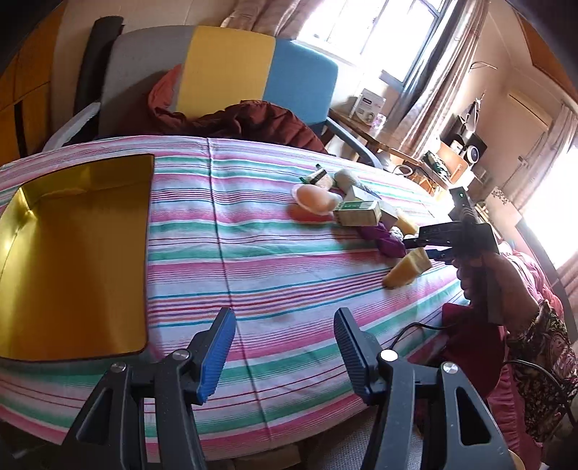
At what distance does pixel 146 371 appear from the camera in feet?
0.22

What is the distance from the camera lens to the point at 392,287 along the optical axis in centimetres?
30.5

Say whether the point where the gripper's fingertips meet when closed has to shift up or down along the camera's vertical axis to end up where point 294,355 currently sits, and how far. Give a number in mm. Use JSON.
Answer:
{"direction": "down", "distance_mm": 65}

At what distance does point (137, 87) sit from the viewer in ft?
1.92

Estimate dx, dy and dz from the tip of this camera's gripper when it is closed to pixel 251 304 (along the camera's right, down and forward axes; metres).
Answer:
(-0.033, 0.019, 0.091)

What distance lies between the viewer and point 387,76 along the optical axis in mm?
1172

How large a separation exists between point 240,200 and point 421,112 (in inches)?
70.92

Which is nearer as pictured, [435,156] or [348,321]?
[348,321]

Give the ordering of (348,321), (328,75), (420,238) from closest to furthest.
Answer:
(348,321) < (420,238) < (328,75)

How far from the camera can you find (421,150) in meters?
1.49

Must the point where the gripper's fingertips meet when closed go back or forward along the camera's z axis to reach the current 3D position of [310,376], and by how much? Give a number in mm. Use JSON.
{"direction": "forward", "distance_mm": 57}

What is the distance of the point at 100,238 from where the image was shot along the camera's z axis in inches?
8.06

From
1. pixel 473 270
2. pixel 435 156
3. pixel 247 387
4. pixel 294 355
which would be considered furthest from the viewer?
pixel 435 156

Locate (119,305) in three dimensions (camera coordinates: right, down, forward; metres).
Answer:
(-0.163, 0.053, 0.171)

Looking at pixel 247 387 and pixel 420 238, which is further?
pixel 420 238

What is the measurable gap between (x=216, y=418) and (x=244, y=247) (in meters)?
0.19

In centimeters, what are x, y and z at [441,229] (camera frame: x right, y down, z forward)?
(23.3, -3.3, 26.8)

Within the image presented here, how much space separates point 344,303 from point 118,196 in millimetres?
347

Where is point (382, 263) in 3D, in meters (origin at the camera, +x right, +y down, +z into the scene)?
(0.163, 0.019, 0.342)

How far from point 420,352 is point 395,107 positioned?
1.91 meters

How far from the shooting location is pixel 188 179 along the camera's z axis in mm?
319

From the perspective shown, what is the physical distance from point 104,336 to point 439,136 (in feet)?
8.65

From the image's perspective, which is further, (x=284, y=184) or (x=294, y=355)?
(x=284, y=184)

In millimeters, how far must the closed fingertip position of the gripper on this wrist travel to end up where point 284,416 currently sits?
113

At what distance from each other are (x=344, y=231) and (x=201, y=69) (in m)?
0.91

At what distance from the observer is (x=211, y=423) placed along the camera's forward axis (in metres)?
0.13

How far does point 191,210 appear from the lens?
11.03 inches
